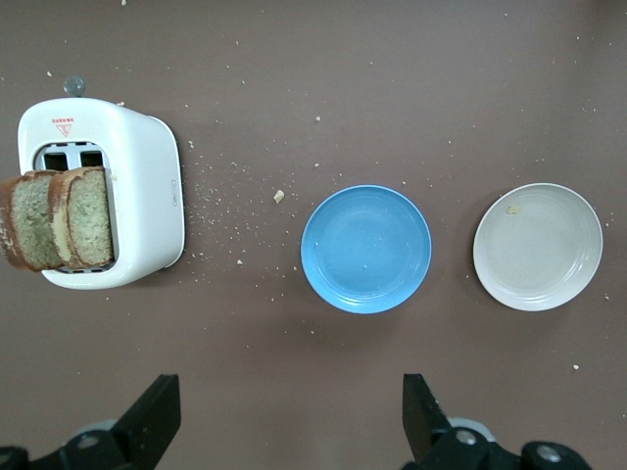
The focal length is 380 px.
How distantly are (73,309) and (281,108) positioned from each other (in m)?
0.467

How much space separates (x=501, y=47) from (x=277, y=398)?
64.8 centimetres

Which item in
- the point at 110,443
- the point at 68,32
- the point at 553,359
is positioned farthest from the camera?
the point at 553,359

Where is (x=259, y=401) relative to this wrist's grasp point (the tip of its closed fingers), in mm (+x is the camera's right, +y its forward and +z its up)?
(-87, 469, -211)

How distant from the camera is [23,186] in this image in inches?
14.88

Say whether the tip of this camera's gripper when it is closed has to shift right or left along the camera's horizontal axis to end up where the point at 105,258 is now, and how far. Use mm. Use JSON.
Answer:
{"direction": "left", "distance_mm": 231}

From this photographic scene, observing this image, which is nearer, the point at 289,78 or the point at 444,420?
the point at 444,420

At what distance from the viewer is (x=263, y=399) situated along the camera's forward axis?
24.92 inches

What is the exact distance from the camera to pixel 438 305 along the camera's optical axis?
607mm

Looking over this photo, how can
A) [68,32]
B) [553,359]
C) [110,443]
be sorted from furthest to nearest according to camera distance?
1. [553,359]
2. [68,32]
3. [110,443]

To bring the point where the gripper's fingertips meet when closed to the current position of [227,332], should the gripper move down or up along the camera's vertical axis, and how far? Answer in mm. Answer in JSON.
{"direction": "down", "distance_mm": 90}

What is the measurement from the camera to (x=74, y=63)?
561mm

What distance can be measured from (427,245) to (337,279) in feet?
0.482

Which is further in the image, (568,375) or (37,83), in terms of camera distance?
(568,375)

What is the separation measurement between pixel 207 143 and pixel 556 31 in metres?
0.542

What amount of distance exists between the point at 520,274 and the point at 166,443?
58.8cm

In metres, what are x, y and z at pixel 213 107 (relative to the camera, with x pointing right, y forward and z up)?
(-0.156, 0.568, 0.198)

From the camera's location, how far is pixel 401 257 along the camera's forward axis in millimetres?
588

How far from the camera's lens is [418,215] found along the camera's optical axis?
22.10 inches

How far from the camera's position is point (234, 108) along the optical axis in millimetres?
568

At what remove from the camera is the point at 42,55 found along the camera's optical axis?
560mm

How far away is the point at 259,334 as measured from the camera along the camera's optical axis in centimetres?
61.7

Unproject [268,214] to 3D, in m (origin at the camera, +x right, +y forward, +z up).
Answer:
(-0.074, 0.590, 0.038)

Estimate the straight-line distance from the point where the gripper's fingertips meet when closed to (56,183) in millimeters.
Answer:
333

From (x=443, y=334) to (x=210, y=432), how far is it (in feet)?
1.396

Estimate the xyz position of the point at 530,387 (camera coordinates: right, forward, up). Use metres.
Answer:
(0.355, 0.624, -0.246)
